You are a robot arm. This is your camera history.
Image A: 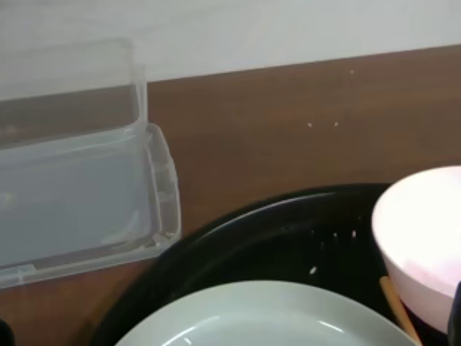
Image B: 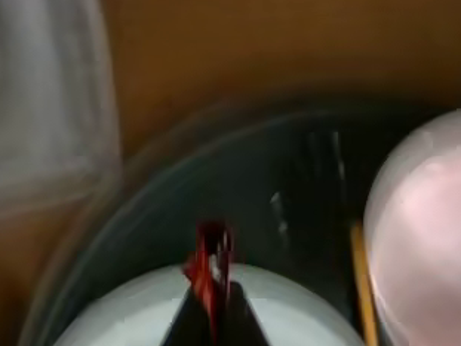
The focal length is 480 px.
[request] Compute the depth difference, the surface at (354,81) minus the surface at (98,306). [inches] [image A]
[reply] 10.4
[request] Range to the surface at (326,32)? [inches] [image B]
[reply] 11.1
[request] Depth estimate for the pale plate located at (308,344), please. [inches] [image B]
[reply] 10.2
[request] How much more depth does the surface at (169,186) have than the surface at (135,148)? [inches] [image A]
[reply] 4.5
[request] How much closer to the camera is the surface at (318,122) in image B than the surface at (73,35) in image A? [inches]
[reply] 11.5
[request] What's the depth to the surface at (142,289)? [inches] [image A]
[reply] 11.9
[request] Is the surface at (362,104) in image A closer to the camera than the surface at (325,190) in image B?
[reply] No
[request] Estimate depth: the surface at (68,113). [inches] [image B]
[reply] 10.3
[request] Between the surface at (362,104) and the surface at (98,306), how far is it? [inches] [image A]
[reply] 13.9
